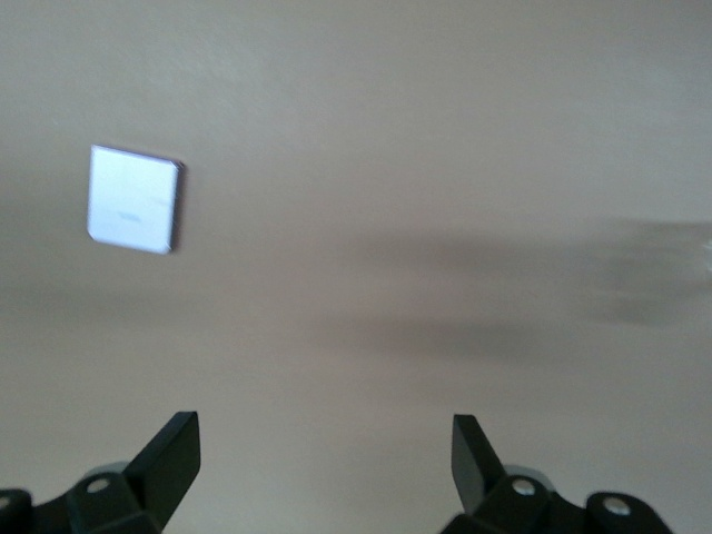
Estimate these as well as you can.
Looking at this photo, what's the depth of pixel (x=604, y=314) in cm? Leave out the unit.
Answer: 42.6
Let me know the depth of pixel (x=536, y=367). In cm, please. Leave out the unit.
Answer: 44.1
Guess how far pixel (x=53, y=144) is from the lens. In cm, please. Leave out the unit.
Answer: 39.0
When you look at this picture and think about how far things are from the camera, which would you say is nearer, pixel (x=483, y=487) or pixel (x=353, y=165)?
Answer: pixel (x=483, y=487)
